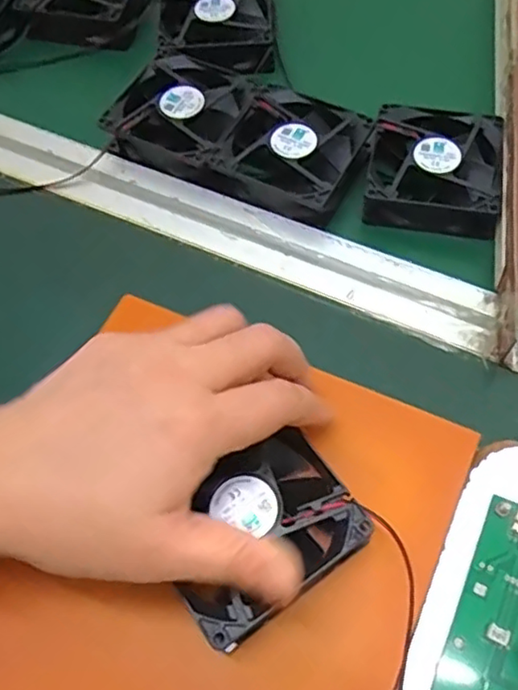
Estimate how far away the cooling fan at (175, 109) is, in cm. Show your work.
Edges: (121, 95), (230, 135)
Actual span ≈ 7.7 cm
Span in the image = √((230 − 121)² + (135 − 95)²) = 116 px
Focal length ≈ 630 px
Distance = focal length × actual span / span in the image = 630 × 7.7 / 116 = 41.8 cm
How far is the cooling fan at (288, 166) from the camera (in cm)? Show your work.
Edges: (231, 133), (353, 178)
Actual span ≈ 8.4 cm
Span in the image = √((353 − 231)² + (178 − 133)²) = 130 px
Distance = focal length × actual span / span in the image = 630 × 8.4 / 130 = 40.7 cm
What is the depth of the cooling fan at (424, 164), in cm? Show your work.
Edges: (366, 174), (502, 174)
Actual span ≈ 8.6 cm
Span in the image = 502 − 366 = 136 px
Distance = focal length × actual span / span in the image = 630 × 8.6 / 136 = 39.8 cm
